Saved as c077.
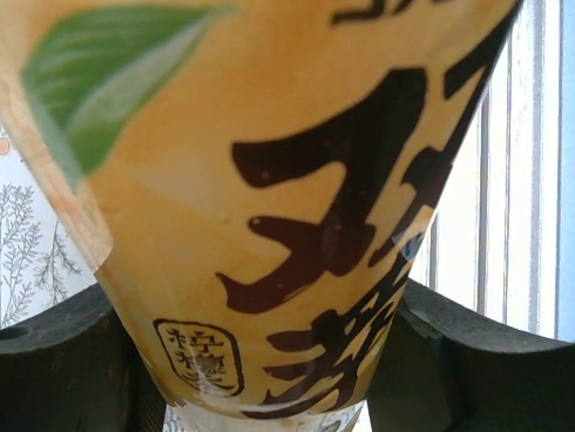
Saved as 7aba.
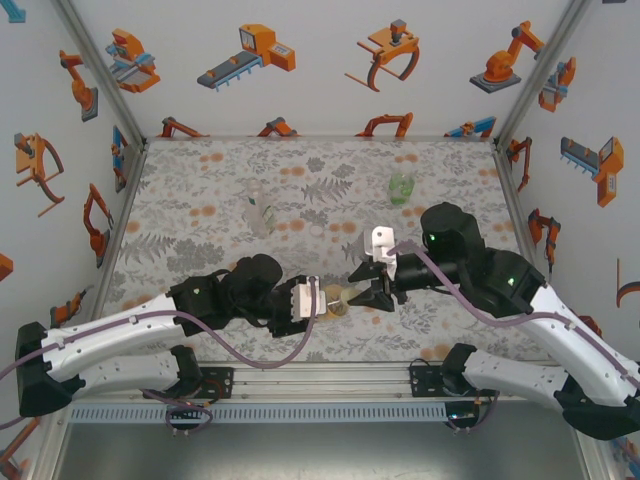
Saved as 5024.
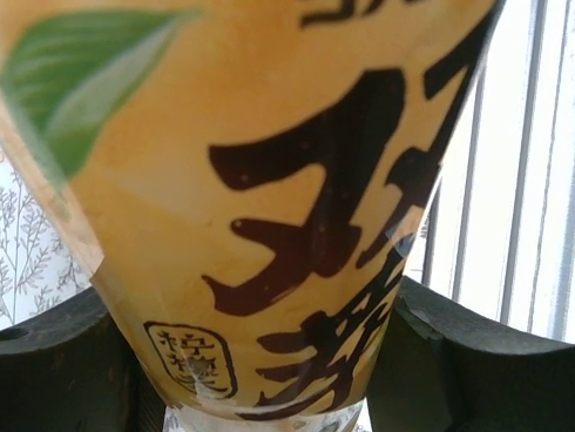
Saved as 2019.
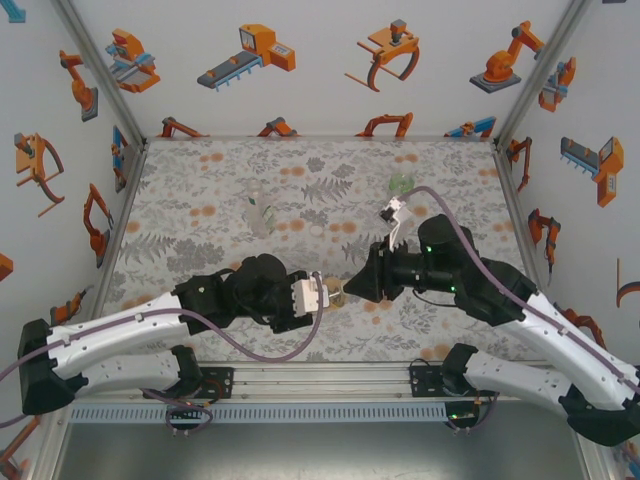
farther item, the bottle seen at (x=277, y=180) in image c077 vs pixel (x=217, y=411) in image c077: pixel (x=217, y=411) in image c077
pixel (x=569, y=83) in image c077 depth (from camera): 29 centimetres
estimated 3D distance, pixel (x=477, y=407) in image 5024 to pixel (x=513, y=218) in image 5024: 25 centimetres
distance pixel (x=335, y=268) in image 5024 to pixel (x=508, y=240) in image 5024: 26 centimetres
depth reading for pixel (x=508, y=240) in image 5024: 29 centimetres
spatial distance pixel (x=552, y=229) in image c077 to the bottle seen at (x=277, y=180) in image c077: 29 centimetres
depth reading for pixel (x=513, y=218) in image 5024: 28 centimetres
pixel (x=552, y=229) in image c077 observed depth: 29 centimetres
